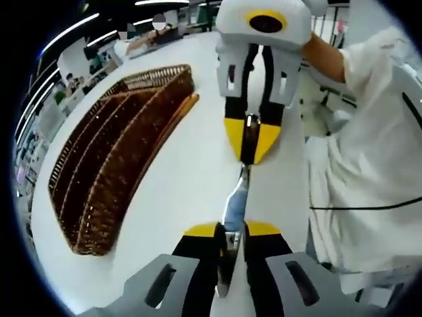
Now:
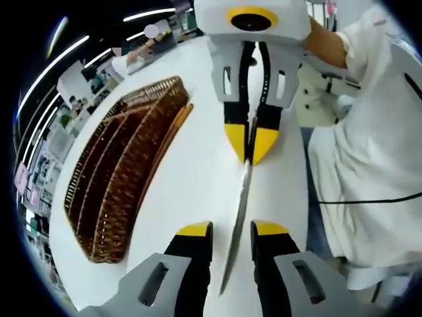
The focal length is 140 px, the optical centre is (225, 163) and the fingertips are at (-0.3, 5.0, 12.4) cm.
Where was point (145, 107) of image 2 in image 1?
[150, 90]
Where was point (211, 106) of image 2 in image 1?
[217, 100]
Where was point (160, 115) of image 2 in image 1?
[165, 101]
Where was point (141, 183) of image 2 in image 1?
[136, 169]
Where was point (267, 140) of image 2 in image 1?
[269, 136]
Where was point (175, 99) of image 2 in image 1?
[182, 86]
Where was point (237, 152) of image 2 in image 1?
[234, 148]
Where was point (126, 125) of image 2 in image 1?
[125, 106]
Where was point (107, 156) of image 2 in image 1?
[102, 135]
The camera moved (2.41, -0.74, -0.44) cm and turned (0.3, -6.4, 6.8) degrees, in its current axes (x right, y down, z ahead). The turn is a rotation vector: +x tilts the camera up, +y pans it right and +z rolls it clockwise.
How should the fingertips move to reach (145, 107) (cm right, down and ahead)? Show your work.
Same point in image 1: (150, 90)
Lens distortion: too large to triangulate
Depth by eye ≈ 20.1 cm
Right of the camera ≈ -13.9 cm
Down from the camera ≈ -9.6 cm
Offset = (right, down, depth) − fingertips = (-13.9, -9.6, 20.1) − (-0.3, 5.0, 12.4) = (-13.6, -14.6, 7.7) cm
Would closing now pinch that exact spot? no
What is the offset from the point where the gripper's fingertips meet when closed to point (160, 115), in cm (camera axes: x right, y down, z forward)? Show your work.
Same point in image 1: (165, 101)
Lens distortion: large, but it mostly cancels out here
Without the rotation = (165, 101) rotated by (-0.3, 6.4, -6.8) degrees = (176, 111)
Parallax in x = 176 − 160 = 16 px
Pixels from centre = 176 − 225 = -49 px
Depth = (focal length × move right − pixels from centre × move ahead) / parallax = (140 × 2.41 − (-49) × (-0.44)) / 16 = (337.4 − 21.56) / 16 = 315.84 / 16 = 19.7 cm
Right of the camera ≈ -10.3 cm
Down from the camera ≈ -7.5 cm
Offset = (right, down, depth) − fingertips = (-10.3, -7.5, 19.7) − (-0.3, 5.0, 12.4) = (-10.0, -12.5, 7.3) cm
Would closing now pinch that exact spot? no
